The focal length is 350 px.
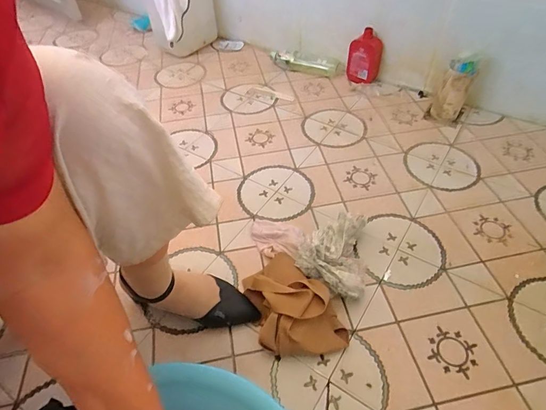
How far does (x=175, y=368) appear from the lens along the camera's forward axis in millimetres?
459

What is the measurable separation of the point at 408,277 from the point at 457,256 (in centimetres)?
11.4

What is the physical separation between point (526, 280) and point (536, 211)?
0.188 metres

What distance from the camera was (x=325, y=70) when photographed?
1.140 metres

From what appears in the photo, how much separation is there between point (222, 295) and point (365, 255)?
29.1 cm

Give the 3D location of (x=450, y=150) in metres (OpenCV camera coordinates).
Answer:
(0.450, -0.137, 0.897)

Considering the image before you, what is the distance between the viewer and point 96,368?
1.038 feet

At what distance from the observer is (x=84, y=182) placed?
295 mm

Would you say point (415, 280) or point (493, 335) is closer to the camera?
point (493, 335)

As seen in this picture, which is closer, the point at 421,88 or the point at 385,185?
the point at 385,185

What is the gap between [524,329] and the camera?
58.8 cm

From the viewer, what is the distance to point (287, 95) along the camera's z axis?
1.089m

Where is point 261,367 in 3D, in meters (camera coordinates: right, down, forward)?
(-0.019, 0.266, 0.579)

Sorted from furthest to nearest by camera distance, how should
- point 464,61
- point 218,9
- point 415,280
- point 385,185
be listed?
point 218,9, point 464,61, point 385,185, point 415,280

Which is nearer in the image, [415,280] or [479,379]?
[479,379]

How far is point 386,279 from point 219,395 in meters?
0.370

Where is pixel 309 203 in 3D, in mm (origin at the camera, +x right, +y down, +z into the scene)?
(84, -4, 803)

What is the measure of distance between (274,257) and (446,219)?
15.13 inches

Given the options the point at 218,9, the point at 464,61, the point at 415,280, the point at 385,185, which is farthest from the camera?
the point at 218,9

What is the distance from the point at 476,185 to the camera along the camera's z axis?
2.667 ft

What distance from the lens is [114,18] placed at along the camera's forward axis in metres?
1.558

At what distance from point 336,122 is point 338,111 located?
6.0 cm

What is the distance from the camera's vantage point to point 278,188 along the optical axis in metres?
0.840
